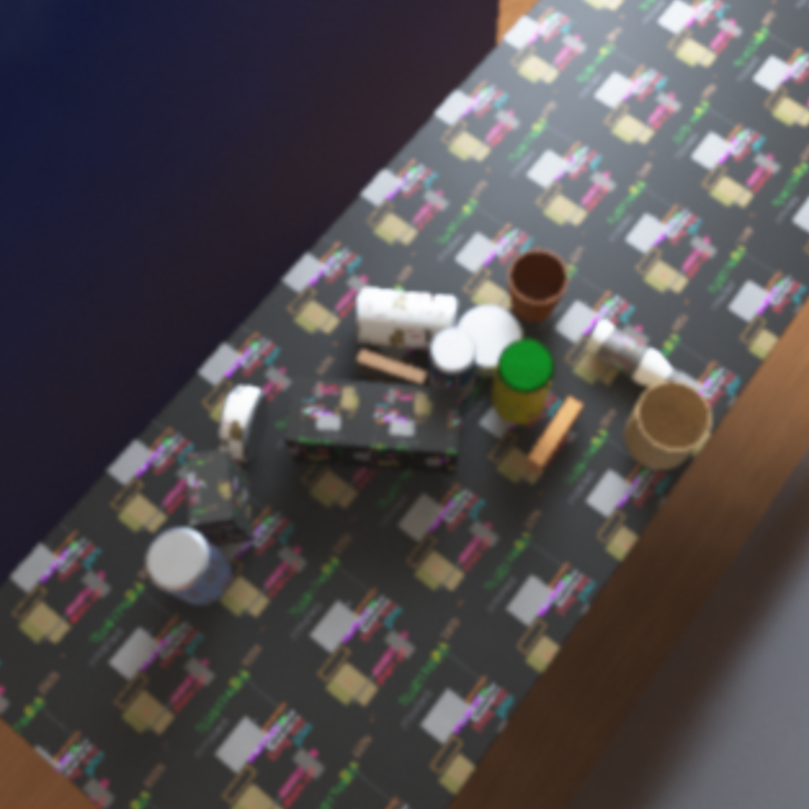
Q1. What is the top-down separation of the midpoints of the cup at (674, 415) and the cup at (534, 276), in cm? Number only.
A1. 23.6

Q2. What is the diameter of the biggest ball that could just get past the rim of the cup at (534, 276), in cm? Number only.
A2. 6.8

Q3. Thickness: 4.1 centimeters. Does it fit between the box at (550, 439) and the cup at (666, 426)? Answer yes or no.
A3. yes

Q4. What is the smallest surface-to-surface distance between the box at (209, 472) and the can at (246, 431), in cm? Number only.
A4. 1.1

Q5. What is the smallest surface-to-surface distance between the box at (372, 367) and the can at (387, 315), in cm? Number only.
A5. 1.8

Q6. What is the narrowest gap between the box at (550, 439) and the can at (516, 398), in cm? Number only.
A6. 2.1

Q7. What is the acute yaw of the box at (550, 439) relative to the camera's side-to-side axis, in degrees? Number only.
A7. 55

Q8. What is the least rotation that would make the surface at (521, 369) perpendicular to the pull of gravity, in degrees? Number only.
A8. 1

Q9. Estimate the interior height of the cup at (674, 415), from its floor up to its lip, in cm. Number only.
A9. 7.9

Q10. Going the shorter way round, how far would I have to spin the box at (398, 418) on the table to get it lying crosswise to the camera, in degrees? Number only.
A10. 5

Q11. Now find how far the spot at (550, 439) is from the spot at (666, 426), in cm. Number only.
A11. 15.5

